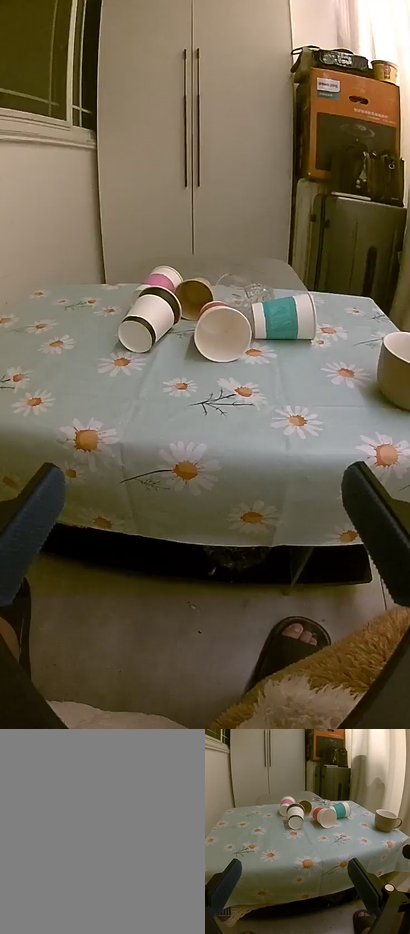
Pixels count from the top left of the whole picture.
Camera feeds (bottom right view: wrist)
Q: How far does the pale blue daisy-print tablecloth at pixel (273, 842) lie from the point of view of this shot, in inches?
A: Around 15.9in
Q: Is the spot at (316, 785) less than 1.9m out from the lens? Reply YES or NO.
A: YES
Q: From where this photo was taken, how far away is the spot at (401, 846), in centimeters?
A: Around 42.9cm
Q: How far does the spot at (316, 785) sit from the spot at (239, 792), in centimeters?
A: Around 102.8cm
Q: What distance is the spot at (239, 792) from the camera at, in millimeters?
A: Around 1571mm
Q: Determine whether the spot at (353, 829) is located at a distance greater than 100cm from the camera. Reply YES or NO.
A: NO
